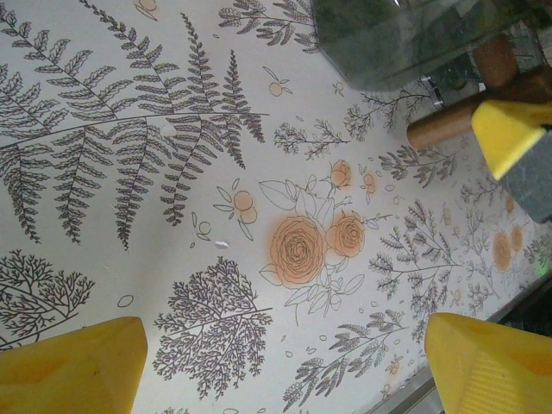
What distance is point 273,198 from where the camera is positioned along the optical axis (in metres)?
0.181

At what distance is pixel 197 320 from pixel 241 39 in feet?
0.472

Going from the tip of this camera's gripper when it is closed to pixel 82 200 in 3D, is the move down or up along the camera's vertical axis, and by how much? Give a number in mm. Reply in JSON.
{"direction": "up", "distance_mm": 37}

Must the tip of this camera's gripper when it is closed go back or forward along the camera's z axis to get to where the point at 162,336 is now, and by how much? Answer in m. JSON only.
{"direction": "forward", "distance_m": 0.050}

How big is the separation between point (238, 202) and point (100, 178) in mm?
63

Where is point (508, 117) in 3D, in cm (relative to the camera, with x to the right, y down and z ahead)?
(11.3, -4.4, 16.4)

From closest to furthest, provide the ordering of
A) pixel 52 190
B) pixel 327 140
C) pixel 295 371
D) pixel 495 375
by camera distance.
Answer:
pixel 495 375, pixel 52 190, pixel 295 371, pixel 327 140

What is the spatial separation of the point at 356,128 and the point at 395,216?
6.9 cm

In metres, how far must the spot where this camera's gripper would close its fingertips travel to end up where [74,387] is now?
0.051

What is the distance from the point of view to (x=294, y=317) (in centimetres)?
18.4

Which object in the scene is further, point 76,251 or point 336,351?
point 336,351

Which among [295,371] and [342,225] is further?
[342,225]

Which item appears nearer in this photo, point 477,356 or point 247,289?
point 477,356

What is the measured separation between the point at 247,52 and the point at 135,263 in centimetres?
12.1

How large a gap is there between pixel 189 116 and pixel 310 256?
9.9cm

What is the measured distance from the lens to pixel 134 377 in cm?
8.8

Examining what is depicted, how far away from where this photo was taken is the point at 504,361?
6.3 centimetres

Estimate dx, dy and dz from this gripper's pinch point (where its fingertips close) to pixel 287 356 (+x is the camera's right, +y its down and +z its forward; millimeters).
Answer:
(3, 46, 86)

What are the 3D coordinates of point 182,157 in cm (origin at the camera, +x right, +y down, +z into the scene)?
(-4.4, -2.3, 15.4)

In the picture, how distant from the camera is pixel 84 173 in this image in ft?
0.429

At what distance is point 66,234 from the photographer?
126 millimetres

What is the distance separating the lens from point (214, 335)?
0.515ft

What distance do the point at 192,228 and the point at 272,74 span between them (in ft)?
0.318

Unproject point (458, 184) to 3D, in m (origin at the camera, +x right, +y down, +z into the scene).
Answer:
(0.159, -0.021, 0.296)

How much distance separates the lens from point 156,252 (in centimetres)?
14.5

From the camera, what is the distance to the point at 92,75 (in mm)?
135

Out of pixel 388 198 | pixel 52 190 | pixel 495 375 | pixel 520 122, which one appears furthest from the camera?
pixel 388 198
